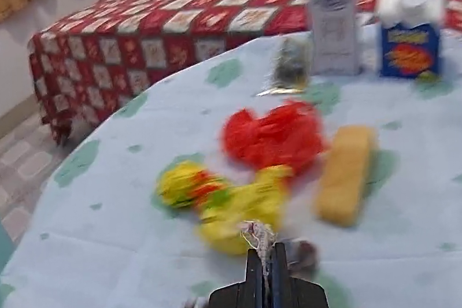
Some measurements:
which direction in depth does the yellow sponge travel to get to the red checked cover at (102, 55): farther from the camera or closer to it? -> Farther
From what you can see, is the yellow sponge narrow enough to fit between fingers opened to 20 millimetres? Write 1 for yes and 0 for no. -> 0
in this photo, which way does the red checked cover at (102, 55) have to slide to end up at the yellow sponge: right or left? -> Right
Considering only the image's vertical axis, to reach the yellow sponge, which way does the red checked cover at (102, 55) need to move? -> Down
